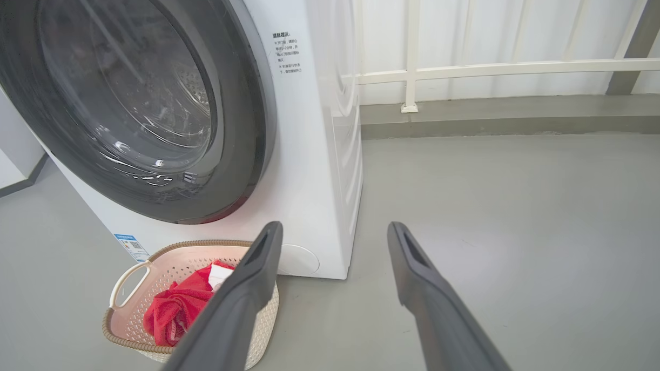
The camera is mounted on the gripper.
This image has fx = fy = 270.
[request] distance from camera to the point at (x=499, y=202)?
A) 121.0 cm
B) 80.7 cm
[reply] B
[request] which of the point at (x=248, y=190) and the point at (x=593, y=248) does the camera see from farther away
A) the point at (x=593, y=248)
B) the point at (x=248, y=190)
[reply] A
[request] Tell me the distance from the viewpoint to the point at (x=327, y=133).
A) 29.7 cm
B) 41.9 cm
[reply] B
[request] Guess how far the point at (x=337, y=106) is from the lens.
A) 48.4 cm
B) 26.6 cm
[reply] A
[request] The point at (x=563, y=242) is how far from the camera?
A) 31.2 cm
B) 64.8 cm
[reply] B
